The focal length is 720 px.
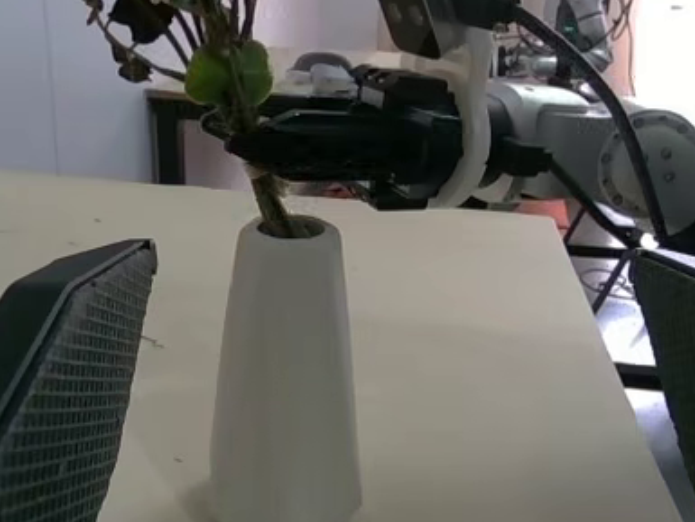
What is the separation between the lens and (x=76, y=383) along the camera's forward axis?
0.246ft

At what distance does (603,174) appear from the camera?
35.0 centimetres

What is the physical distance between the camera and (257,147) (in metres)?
0.28

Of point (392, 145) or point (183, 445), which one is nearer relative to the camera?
point (392, 145)

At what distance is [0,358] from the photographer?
0.223 feet

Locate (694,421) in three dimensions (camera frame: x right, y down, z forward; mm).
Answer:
(43, 20, 88)

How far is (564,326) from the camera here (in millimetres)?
553

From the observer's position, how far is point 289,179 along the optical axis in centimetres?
30.1

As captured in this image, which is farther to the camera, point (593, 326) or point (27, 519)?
point (593, 326)

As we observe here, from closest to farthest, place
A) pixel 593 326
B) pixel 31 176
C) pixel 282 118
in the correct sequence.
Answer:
pixel 282 118 → pixel 593 326 → pixel 31 176

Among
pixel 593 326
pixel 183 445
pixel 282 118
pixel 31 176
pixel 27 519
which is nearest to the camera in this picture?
pixel 27 519

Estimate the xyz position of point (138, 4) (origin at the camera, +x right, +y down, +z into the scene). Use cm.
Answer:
(-8.2, -10.0, 27.0)

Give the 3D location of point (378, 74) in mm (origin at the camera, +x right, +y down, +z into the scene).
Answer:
(14, -85, 322)

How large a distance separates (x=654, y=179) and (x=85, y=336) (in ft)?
1.07

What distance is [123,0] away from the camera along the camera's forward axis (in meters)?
0.28

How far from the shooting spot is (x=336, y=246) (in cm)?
30.6

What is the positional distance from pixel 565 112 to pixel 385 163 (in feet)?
0.34

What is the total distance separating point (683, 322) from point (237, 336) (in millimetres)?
235

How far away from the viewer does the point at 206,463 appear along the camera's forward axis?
38.1 cm

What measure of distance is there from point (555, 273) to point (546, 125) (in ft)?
1.10

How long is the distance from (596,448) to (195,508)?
21.8 cm

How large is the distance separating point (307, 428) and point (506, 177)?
15.3 cm
